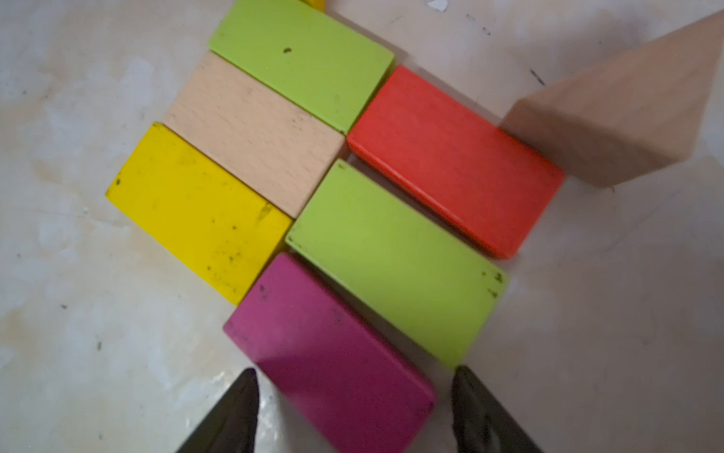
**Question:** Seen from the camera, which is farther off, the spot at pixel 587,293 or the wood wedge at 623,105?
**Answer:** The spot at pixel 587,293

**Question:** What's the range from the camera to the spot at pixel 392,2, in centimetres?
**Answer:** Approximately 11.9 cm

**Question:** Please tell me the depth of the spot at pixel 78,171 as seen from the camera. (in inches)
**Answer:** Approximately 4.8 in

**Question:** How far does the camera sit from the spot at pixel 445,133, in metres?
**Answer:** Approximately 0.097 m

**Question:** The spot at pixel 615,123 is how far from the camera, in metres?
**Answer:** Approximately 0.080 m

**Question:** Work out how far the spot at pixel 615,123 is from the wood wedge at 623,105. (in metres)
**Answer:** Approximately 0.005 m

